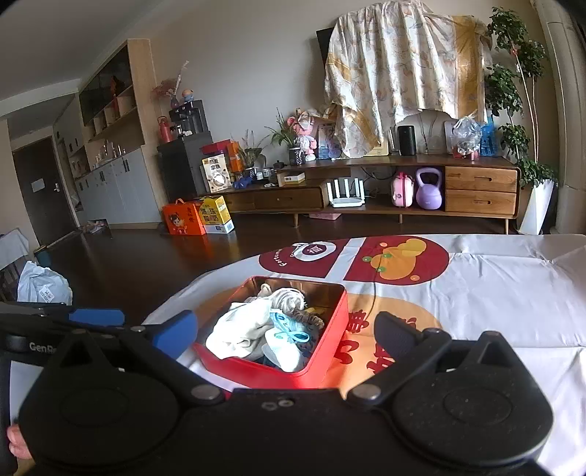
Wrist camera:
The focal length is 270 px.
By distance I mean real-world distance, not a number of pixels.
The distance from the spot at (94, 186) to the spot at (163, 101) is 2.07 meters.
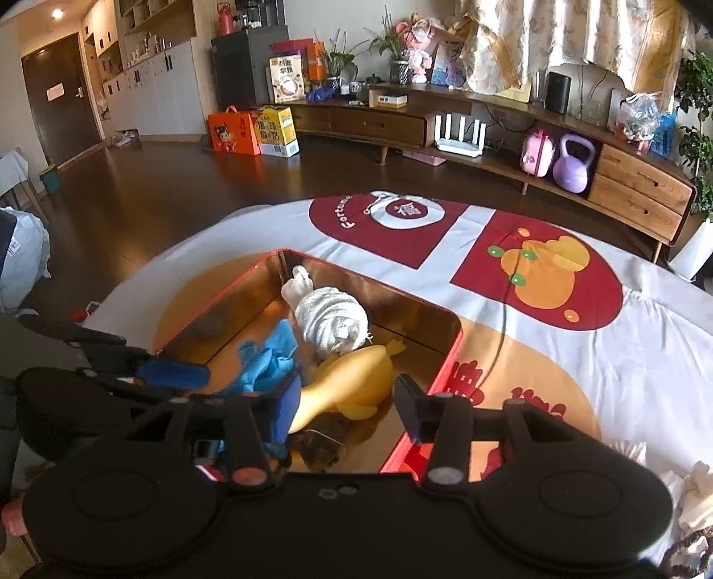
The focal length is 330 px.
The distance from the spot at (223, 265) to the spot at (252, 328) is 0.13 meters.
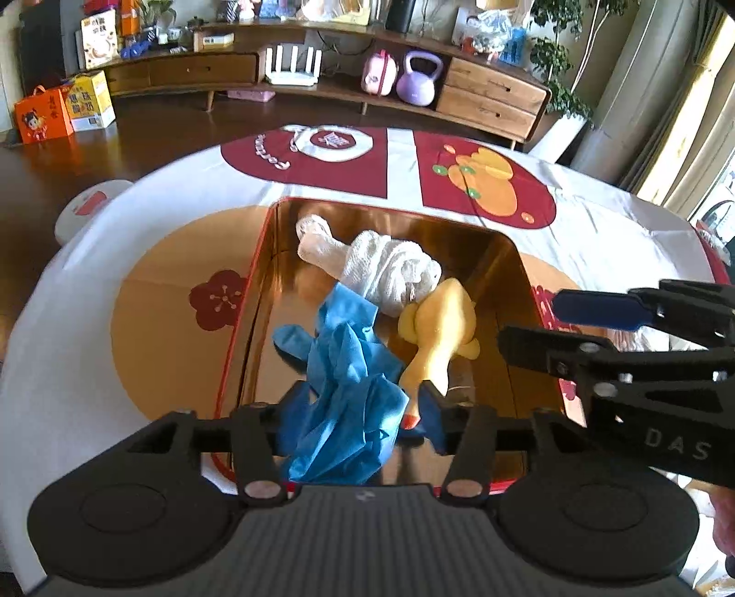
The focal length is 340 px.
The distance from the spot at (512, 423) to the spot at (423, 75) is 1.63 meters.
